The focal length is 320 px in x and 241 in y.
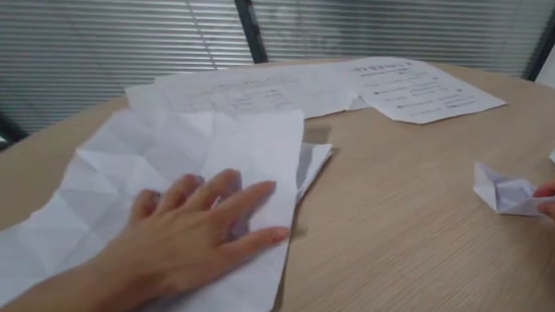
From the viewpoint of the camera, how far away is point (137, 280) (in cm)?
24.3

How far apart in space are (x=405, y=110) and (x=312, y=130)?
0.144 meters

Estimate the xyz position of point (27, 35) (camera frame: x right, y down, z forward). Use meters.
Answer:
(-0.697, -0.465, 1.376)

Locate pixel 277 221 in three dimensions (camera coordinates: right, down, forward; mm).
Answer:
(0, 79, 307)

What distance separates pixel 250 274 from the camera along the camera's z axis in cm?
26.3

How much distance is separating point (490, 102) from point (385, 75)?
19.6cm

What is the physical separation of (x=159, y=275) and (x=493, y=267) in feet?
0.822

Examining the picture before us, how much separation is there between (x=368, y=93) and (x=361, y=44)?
947mm

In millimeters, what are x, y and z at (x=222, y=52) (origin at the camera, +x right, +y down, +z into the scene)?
(-161, -469, 1335)

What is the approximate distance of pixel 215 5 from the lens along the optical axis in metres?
1.205

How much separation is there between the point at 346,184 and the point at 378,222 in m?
0.072

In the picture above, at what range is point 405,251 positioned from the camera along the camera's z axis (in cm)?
25.5

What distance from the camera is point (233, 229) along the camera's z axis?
30.7 centimetres

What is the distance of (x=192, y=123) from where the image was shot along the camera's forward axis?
0.435m

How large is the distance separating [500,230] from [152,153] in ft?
1.202

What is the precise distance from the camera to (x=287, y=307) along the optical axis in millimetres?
235

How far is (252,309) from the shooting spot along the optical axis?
0.233 m

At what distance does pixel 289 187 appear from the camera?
33.9 centimetres

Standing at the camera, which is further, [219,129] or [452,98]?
[452,98]
